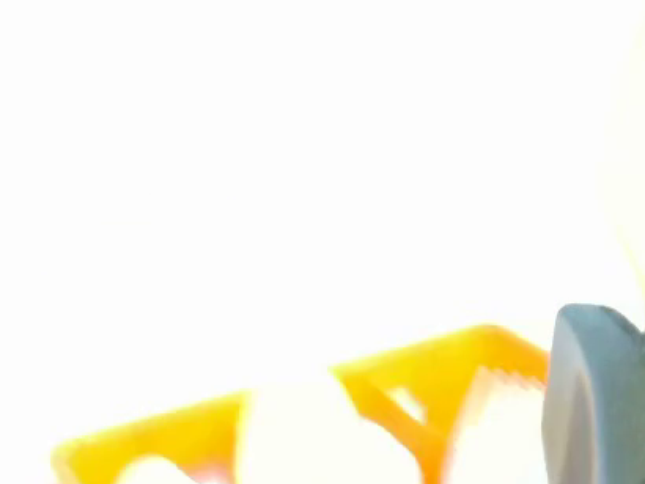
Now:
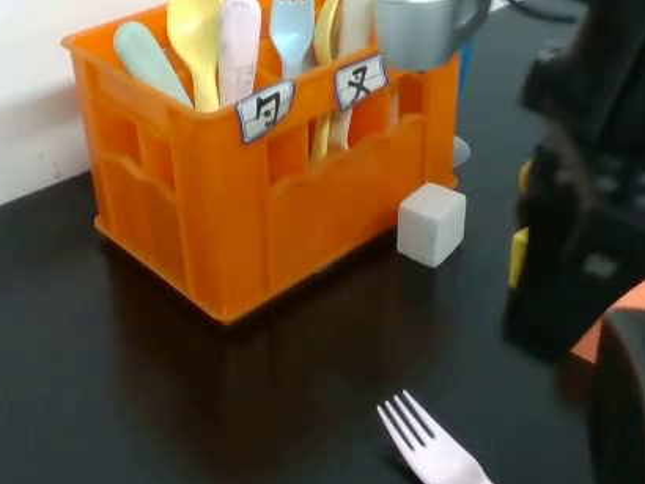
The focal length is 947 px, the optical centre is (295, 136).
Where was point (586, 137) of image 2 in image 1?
moved
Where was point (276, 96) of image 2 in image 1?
out of view
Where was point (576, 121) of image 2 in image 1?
moved
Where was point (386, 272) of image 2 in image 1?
out of view
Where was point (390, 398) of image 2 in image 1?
out of view
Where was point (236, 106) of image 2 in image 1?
out of view
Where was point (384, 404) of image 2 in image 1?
out of view
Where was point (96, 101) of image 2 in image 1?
out of view
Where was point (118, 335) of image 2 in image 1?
out of view
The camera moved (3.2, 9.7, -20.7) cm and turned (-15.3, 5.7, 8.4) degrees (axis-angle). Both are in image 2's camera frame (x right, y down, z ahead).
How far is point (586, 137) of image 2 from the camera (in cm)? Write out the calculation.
Same point in image 1: it moved, so can't triangulate
Depth by eye ≈ 29.1 cm
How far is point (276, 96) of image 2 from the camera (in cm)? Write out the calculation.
Same point in image 1: out of view, so can't triangulate
Depth by eye ≈ 47.7 cm
